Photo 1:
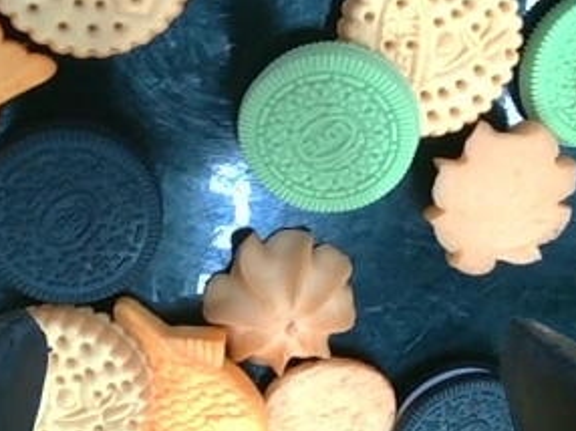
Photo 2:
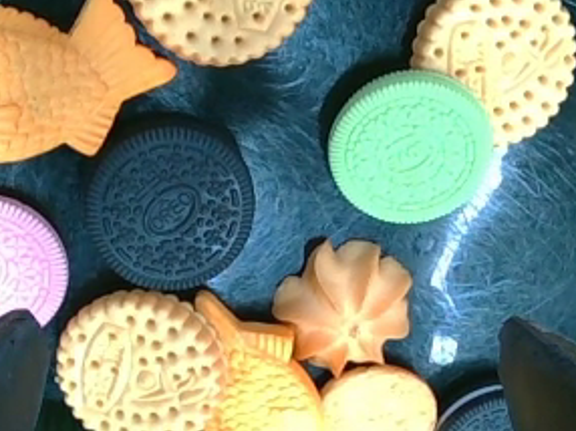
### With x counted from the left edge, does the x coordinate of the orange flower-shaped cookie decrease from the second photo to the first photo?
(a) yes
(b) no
b

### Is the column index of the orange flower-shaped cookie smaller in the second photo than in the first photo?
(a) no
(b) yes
b

